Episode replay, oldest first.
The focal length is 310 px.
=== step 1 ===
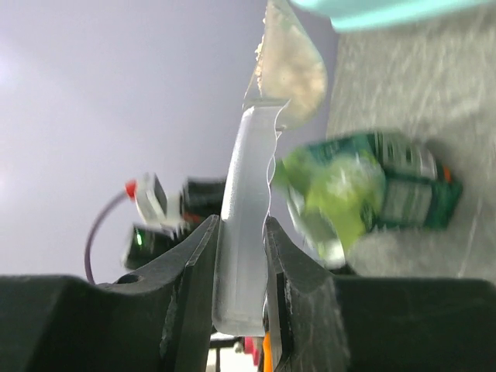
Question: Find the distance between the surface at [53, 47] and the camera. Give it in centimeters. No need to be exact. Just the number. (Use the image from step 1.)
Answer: 73

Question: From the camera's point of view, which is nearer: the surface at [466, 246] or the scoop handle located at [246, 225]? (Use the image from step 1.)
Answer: scoop handle located at [246, 225]

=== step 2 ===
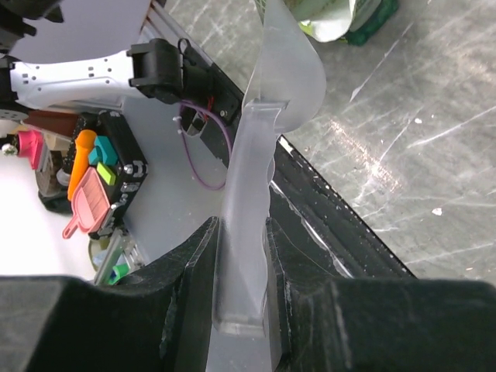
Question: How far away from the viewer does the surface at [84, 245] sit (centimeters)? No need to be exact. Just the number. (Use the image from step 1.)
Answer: 85

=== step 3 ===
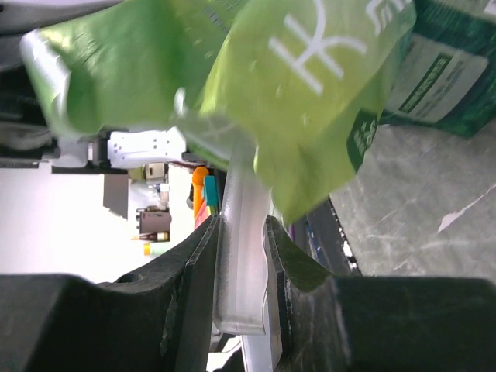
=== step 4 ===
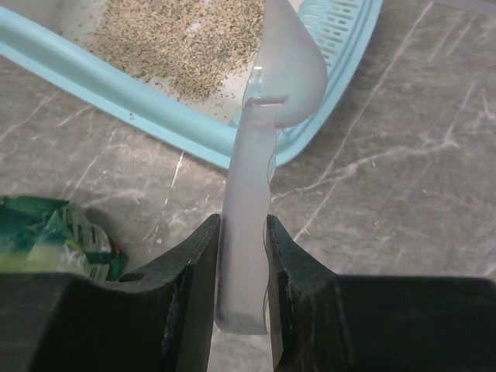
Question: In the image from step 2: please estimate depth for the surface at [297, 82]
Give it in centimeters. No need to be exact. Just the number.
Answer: 18

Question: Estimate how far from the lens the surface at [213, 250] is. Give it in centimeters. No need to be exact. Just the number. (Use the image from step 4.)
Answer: 12

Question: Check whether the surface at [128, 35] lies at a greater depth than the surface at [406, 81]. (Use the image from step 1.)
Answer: Yes.

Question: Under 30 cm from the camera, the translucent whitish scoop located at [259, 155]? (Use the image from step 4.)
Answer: Yes.

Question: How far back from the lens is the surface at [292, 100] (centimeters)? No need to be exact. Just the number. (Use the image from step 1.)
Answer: 18

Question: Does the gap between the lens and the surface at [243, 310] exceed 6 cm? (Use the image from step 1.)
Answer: Yes.

